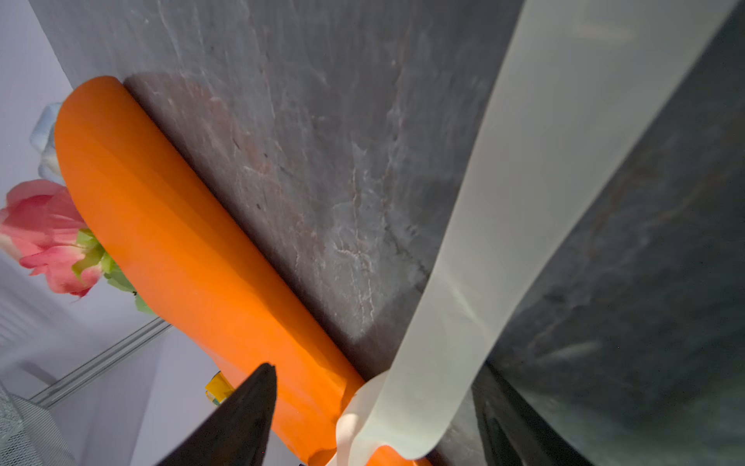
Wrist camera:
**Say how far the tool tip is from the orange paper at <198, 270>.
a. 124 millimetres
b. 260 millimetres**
a. 124 millimetres

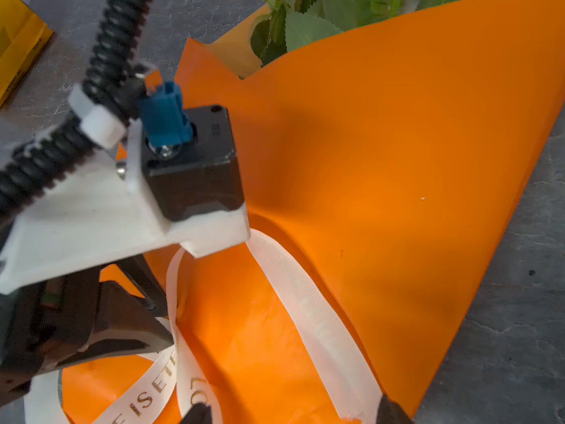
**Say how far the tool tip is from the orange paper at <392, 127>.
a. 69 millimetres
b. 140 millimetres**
b. 140 millimetres

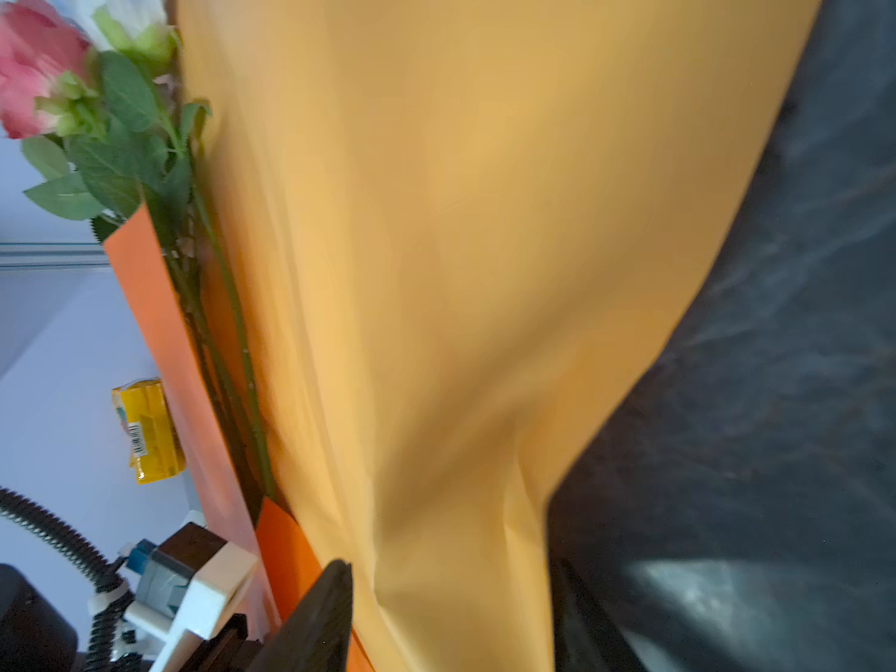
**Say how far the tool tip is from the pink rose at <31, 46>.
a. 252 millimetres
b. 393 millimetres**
b. 393 millimetres

